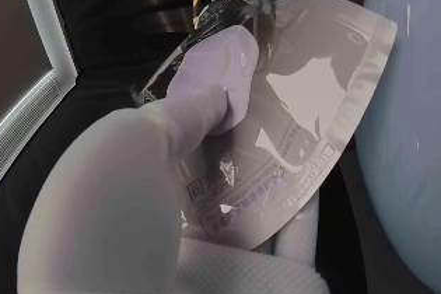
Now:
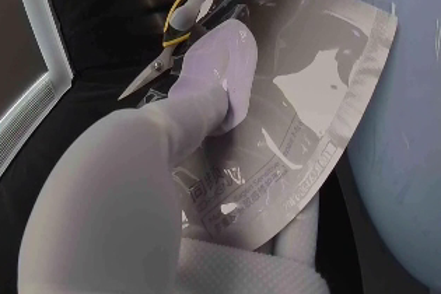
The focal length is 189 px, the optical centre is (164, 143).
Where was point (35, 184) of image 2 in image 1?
[39, 181]
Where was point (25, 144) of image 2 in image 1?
[29, 142]
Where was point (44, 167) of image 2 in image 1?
[47, 165]
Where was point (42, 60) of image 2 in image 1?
[47, 58]
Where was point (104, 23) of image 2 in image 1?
[108, 21]
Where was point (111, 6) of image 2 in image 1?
[115, 4]
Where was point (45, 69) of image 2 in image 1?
[49, 67]
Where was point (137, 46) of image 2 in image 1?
[142, 45]
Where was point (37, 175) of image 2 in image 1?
[40, 173]
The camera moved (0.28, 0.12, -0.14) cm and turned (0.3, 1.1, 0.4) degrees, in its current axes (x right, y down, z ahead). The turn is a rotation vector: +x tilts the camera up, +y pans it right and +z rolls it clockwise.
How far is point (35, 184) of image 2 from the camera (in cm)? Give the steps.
Match in image 1: (39, 181)
Lens distortion: too large to triangulate
Depth ≈ 94.8 cm
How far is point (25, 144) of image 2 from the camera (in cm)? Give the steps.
Match in image 1: (29, 142)
Lens distortion: too large to triangulate
Depth ≈ 118.5 cm
